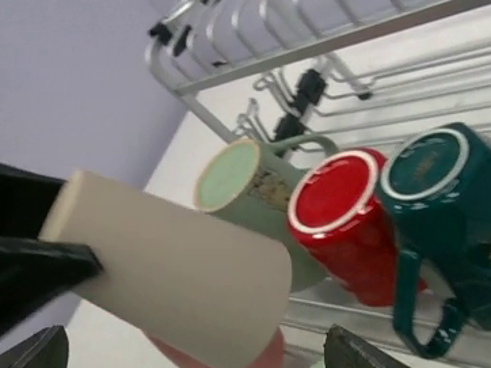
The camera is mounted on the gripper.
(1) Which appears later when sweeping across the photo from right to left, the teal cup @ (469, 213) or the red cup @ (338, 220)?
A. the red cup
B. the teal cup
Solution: A. the red cup
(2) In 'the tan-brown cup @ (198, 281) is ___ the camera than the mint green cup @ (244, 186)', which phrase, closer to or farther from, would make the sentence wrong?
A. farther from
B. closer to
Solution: A. farther from
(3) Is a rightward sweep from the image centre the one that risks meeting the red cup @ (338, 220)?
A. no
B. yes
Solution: B. yes
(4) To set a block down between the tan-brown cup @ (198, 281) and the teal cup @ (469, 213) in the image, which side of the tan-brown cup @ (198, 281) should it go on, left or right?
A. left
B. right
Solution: B. right
